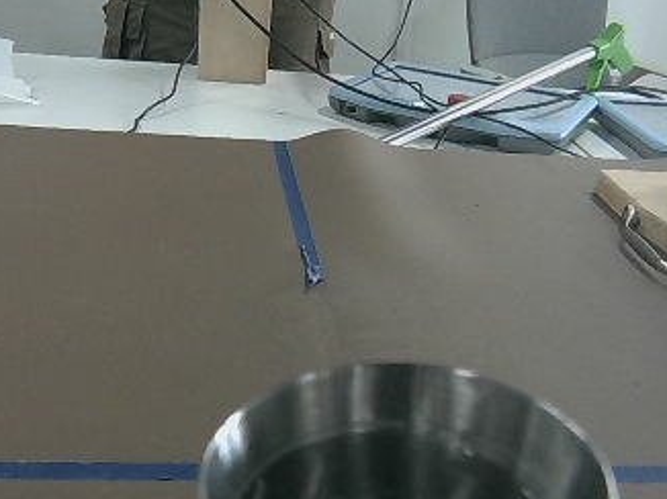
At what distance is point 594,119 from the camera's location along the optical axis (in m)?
1.252

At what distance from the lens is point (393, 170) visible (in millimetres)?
667

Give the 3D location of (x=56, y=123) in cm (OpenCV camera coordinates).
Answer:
(-30.6, -13.9, 104.7)

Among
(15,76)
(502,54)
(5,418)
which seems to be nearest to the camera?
(5,418)

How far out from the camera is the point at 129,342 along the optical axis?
414mm

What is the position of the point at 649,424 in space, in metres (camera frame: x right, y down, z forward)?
(0.130, 0.072, 0.394)

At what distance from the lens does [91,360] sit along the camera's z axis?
1.302 feet

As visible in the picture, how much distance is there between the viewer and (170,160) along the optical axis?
2.102 ft

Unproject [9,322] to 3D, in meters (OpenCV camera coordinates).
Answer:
(-0.144, 0.032, 0.421)

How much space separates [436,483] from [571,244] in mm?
392

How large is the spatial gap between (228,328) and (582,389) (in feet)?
0.523

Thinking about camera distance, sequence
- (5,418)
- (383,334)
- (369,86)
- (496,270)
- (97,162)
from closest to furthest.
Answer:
(5,418) → (383,334) → (496,270) → (97,162) → (369,86)

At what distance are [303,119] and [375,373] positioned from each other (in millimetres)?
970

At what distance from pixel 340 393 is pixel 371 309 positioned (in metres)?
0.261

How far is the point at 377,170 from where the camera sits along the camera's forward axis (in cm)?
66.3

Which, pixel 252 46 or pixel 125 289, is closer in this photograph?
pixel 125 289

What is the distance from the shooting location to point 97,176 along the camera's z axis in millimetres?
602

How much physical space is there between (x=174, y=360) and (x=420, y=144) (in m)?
0.693

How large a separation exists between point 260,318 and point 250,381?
0.187 ft

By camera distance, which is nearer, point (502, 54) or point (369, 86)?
point (369, 86)

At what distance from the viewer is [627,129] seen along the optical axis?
1.173 metres

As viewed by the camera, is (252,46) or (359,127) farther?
(252,46)

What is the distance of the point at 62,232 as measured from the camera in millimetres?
516
